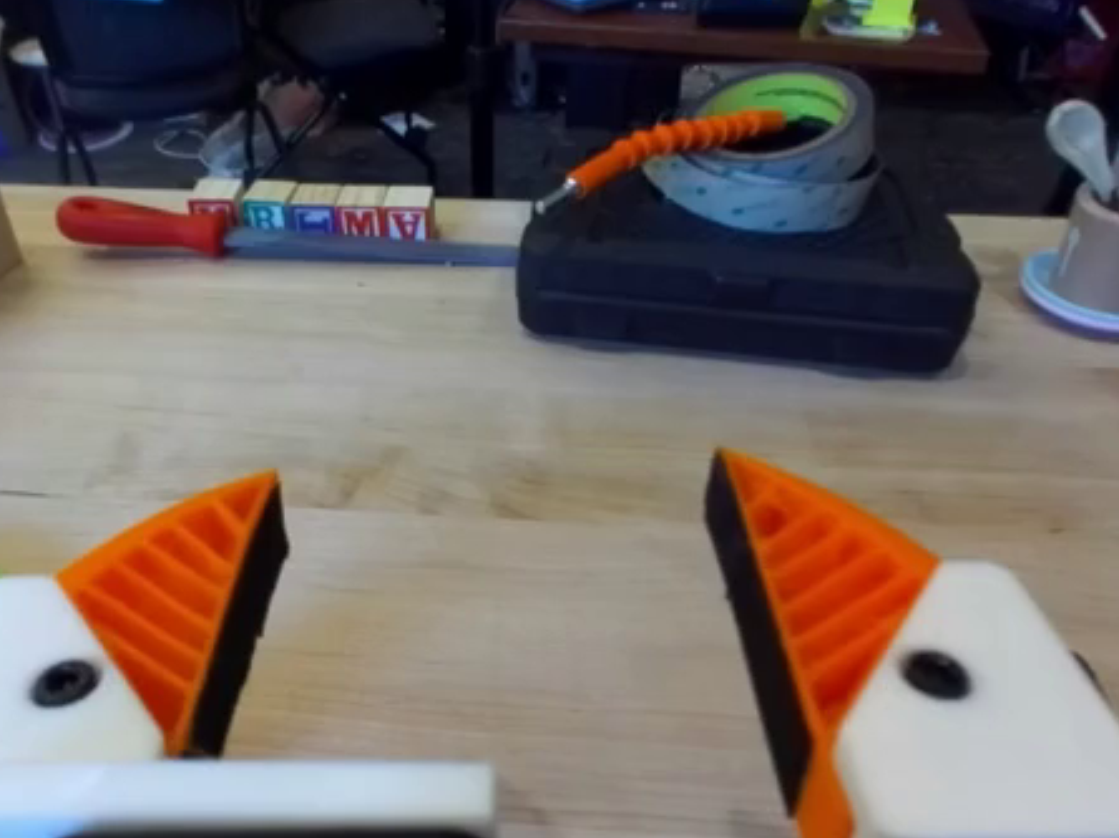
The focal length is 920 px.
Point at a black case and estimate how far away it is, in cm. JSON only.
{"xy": [853, 298], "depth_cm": 45.7}
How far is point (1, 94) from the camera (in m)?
2.90
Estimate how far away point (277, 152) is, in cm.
253.9
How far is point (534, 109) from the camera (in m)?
3.06
